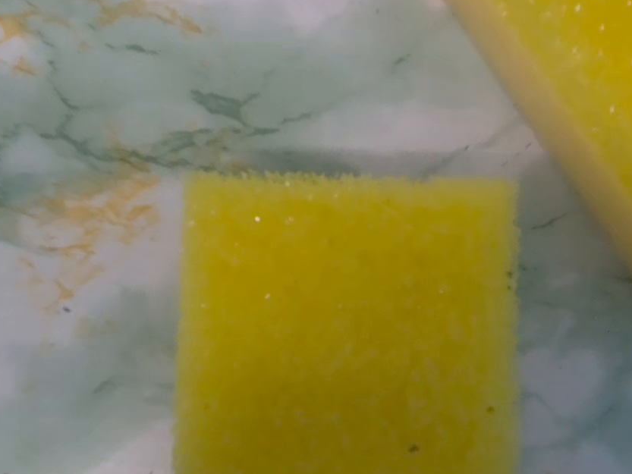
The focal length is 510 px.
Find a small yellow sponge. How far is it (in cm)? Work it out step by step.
Pixel: (349, 383)
Edge pixels: (174, 459), (514, 464)
Apparent size = sqrt((514 - 174)**2 + (464 - 459)**2) = 340 px
Physical size ~ 6.9 cm
Distance = focal length * physical size / apparent size = 510 * 6.9 / 340 = 10.3 cm
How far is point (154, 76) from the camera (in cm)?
12.5
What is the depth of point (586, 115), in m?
0.107
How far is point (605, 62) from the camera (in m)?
0.105
